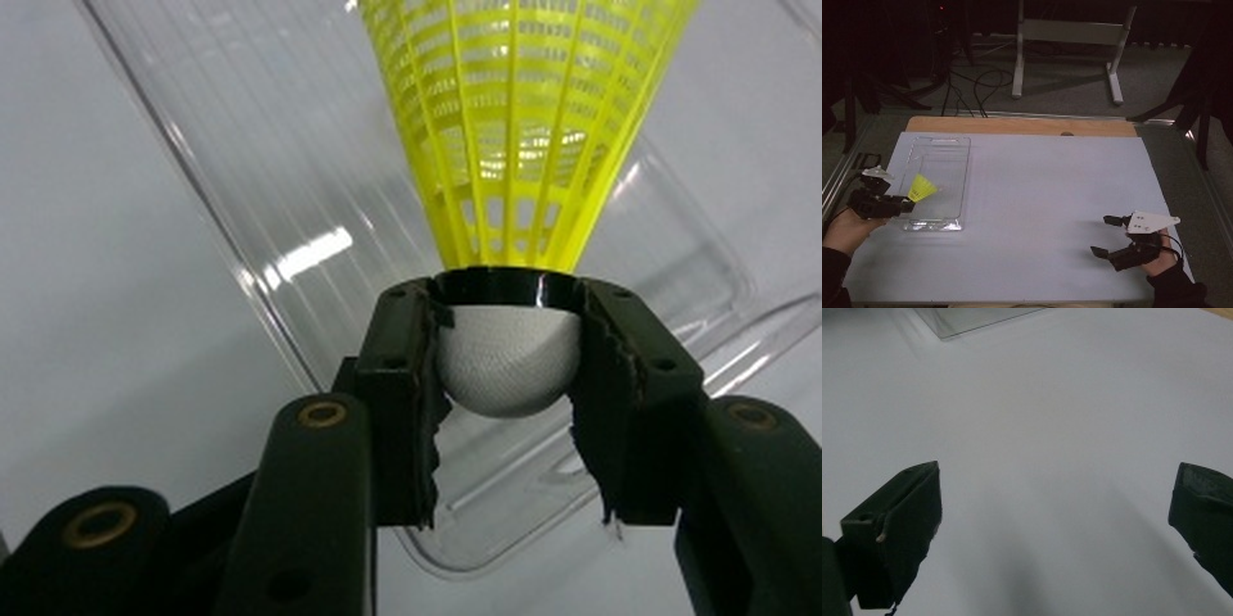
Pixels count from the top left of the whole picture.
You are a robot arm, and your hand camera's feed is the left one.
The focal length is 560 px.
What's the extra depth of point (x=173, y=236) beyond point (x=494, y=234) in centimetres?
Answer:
9.5
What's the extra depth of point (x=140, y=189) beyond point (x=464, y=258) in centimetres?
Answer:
9.7
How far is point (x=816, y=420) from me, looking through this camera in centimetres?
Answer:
19.0
